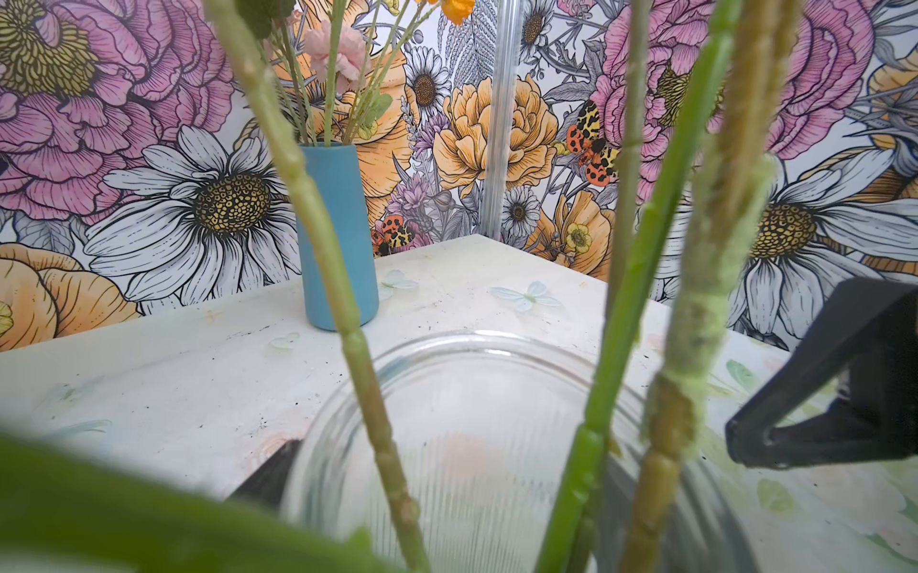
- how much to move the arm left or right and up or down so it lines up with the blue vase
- Left by 12.1 cm / up by 3.0 cm.
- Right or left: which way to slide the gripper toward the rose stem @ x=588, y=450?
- Right.
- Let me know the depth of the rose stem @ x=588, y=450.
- About 5.7 cm.
